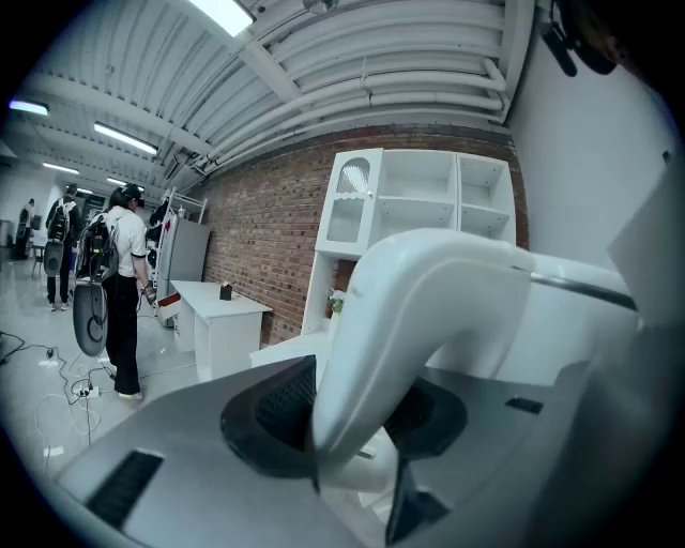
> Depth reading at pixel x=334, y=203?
0.888 meters.
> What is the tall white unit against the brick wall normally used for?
It is normally used for storing or displaying things on its shelves.
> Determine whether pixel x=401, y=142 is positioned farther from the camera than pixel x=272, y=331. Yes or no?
No.
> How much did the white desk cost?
The photo doesn't show the price of the desk, so I can't tell.
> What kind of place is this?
An indoor workspace or lab
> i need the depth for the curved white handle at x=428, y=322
0.049 meters.
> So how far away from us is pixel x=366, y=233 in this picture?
0.790 meters.
